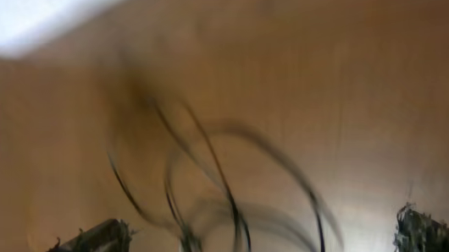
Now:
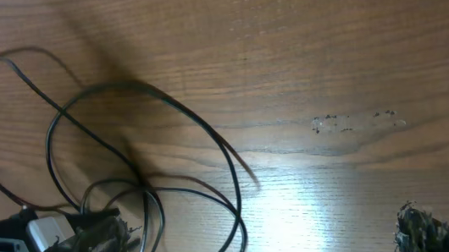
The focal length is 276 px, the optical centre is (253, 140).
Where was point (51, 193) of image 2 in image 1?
[162, 212]
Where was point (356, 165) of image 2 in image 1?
out of view
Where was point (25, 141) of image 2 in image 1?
[151, 167]
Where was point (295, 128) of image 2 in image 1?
[388, 189]
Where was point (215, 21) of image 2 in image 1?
[317, 84]
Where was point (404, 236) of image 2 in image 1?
on the gripper
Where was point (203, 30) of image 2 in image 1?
[306, 90]
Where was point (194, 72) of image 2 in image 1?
[293, 126]
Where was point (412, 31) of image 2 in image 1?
out of view
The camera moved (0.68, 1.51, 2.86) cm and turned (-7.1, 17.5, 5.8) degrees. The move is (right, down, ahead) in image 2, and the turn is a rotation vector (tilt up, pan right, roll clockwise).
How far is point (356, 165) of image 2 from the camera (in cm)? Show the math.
Same point in image 1: out of view, so can't triangulate
Estimated depth ≈ 26.2 cm
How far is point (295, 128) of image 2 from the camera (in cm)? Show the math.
Same point in image 1: (388, 189)
Lens distortion: small
Without the rotation = (388, 189) rotated by (7.1, -17.5, -5.8) degrees = (296, 143)
Parallax in y = 143 − 128 = 15 px
Pixels from centre = 143 − 140 = 3 px
Depth = (focal length × move down − pixels from centre × move ahead) ÷ parallax = (276 × 1.51 − 3 × 2.86) ÷ 15 = (416.76 − 8.58) ÷ 15 = 408.18 ÷ 15 = 27.2 cm
